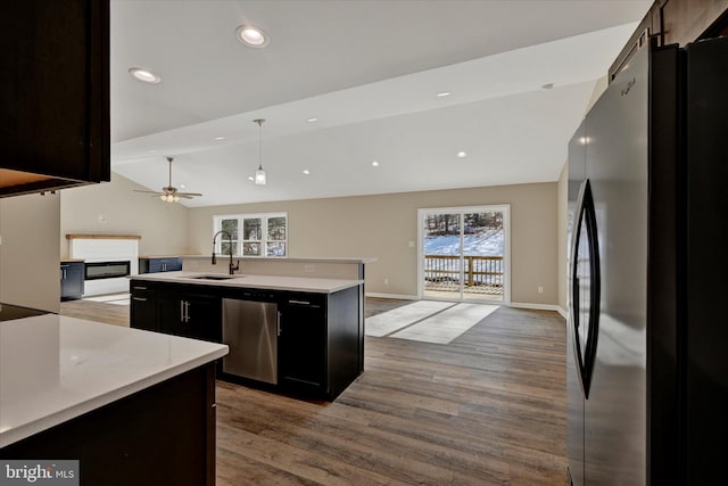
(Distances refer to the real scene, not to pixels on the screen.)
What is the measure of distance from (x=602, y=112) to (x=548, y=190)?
18.8 ft

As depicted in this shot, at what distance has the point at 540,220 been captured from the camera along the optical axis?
6.14m

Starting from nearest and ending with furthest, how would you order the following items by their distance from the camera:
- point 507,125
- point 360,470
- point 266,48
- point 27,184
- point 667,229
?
point 667,229 → point 27,184 → point 360,470 → point 266,48 → point 507,125

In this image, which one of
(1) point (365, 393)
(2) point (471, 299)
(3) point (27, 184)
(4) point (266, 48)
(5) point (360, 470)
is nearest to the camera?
(3) point (27, 184)

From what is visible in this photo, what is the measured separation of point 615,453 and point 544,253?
579 cm

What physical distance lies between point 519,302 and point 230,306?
550 cm

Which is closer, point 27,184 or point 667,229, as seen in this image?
point 667,229

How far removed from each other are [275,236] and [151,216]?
3679 millimetres

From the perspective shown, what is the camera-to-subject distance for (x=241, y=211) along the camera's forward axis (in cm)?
941

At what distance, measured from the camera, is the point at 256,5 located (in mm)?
1827

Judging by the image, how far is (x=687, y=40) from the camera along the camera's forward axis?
40.4 inches

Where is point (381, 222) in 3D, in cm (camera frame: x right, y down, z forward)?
(41, -48, 752)

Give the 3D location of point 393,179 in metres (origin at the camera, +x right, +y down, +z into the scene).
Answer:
(0.60, -1.33, 6.72)

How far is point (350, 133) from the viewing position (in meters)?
5.32

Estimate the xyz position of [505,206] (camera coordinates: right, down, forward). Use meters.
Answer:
(2.81, -0.72, 6.42)

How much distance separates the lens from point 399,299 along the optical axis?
7078 millimetres

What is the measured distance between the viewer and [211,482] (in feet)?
3.59

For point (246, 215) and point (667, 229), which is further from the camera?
point (246, 215)

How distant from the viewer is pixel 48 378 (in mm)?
846

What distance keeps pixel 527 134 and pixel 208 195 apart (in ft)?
26.1

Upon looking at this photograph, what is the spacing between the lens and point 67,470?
2.48ft

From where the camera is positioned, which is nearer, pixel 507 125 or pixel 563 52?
pixel 563 52

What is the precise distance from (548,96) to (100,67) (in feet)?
14.7
